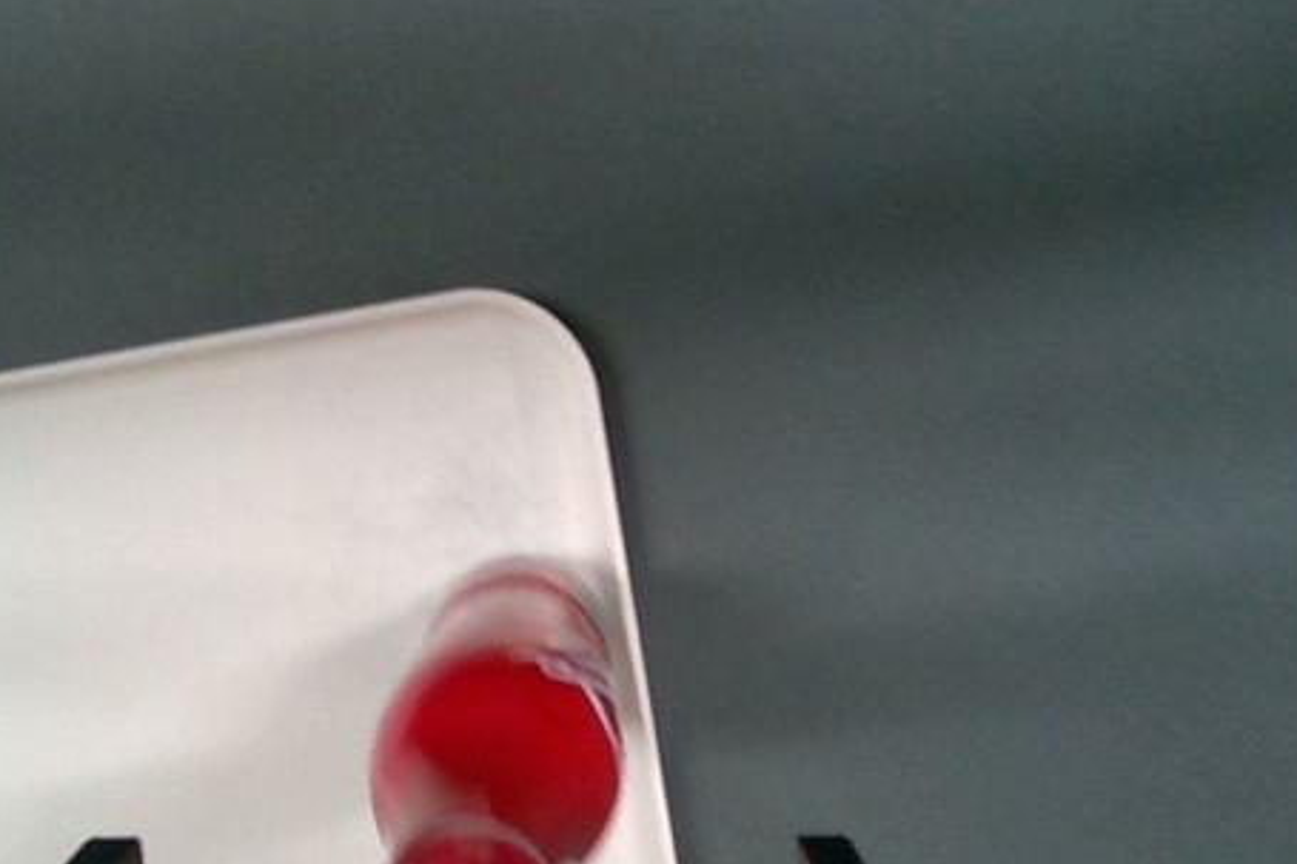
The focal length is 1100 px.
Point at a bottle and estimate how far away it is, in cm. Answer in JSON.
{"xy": [497, 748], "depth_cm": 19.9}
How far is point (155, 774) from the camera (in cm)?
33.2
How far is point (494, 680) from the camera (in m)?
0.210
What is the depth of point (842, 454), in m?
0.322
